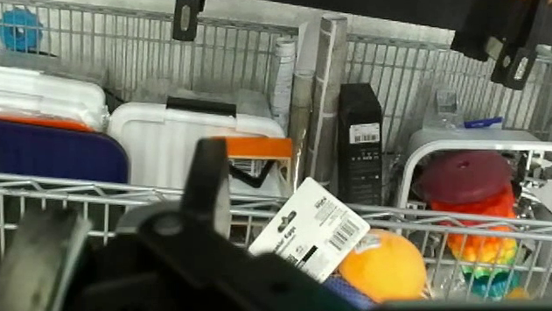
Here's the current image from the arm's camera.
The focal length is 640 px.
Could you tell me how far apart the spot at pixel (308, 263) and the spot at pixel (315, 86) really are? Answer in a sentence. They're about 55.7cm apart.
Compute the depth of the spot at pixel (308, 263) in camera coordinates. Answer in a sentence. It's roughly 63.5cm from the lens.
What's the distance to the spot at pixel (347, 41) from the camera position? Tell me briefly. 117.5cm, roughly.
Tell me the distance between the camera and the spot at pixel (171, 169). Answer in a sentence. Its depth is about 106.8cm.
